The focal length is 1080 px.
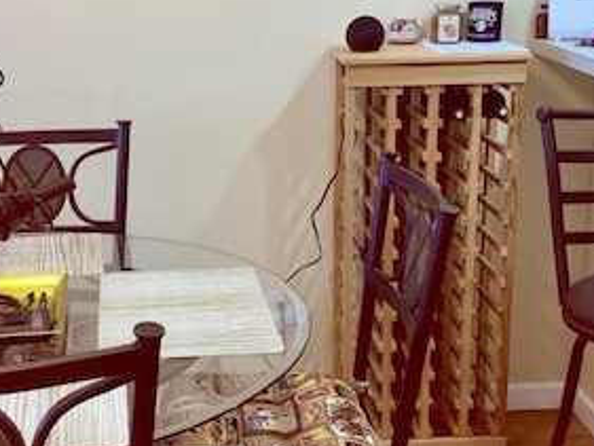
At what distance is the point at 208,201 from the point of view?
3.03 meters

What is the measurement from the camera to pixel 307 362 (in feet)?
10.5

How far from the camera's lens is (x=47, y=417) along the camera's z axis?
128 cm

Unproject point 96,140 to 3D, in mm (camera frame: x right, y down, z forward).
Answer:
(-480, -197, 2574)

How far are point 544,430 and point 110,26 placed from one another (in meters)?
1.67

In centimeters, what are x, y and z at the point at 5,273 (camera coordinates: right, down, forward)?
(-59, 10, 215)

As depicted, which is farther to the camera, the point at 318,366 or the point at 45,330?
the point at 318,366

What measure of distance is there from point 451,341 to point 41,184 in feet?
4.23

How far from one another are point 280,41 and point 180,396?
4.95ft

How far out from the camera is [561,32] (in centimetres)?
293

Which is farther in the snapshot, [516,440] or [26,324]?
[516,440]

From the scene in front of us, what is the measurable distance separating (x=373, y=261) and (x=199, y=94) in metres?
1.00

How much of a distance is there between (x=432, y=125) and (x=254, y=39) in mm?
547

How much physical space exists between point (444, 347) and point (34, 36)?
1.41m

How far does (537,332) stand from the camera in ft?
10.7

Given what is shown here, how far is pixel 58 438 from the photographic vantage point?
1.45 m

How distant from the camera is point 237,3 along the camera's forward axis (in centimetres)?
290

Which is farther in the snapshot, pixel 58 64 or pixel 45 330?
pixel 58 64

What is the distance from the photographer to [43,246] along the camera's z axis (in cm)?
237

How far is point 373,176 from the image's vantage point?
2990mm

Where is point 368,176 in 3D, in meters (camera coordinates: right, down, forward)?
(0.20, -0.13, 3.01)
